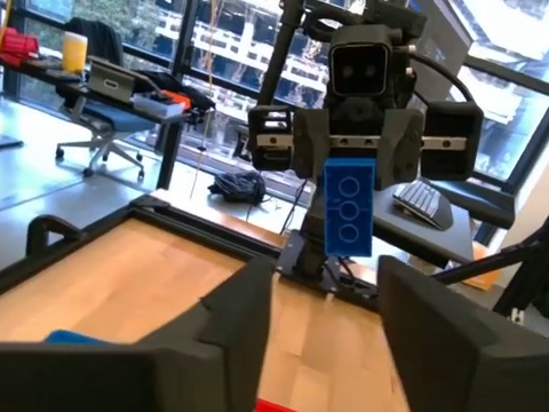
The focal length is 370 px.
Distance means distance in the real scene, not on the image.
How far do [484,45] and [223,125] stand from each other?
7.611 feet

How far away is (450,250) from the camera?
96.5 cm

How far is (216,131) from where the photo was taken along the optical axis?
11.517ft

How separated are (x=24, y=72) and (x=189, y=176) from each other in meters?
1.403

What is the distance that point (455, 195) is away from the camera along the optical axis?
2.685 meters

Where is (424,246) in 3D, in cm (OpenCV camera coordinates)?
(40.3, 10.9, 97.1)

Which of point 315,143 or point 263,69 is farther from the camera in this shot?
point 263,69

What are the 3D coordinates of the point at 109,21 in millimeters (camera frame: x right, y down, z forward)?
(-1501, -1681, 3421)

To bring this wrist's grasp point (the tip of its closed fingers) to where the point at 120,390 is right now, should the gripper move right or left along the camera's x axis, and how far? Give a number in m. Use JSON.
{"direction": "left", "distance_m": 0.030}

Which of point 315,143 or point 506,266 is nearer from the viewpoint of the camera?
point 315,143

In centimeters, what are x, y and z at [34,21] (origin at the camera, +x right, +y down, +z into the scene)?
(-219.9, -169.8, 347.9)

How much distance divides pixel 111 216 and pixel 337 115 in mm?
521

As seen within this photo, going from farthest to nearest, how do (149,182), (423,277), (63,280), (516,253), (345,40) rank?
(149,182), (516,253), (63,280), (345,40), (423,277)

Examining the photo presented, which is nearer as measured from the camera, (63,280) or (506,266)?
(63,280)

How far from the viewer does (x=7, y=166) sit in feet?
8.255

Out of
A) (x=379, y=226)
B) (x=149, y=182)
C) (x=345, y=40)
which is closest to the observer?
(x=345, y=40)

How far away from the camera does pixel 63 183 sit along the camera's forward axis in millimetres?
2542

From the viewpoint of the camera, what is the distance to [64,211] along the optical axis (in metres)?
2.240

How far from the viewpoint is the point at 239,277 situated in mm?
88

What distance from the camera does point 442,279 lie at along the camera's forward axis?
658 mm

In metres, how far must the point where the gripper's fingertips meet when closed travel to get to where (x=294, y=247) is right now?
0.671

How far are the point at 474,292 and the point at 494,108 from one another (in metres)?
1.557

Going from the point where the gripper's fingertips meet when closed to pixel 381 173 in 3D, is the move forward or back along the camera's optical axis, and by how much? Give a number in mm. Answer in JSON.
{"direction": "forward", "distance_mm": 162}

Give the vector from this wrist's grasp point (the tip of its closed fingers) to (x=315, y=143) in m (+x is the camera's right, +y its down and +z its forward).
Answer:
(0.019, -0.071, 0.195)

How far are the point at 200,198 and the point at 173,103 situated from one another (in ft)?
3.257

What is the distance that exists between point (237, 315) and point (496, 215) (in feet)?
10.075

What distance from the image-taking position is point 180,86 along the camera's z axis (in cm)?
223.6
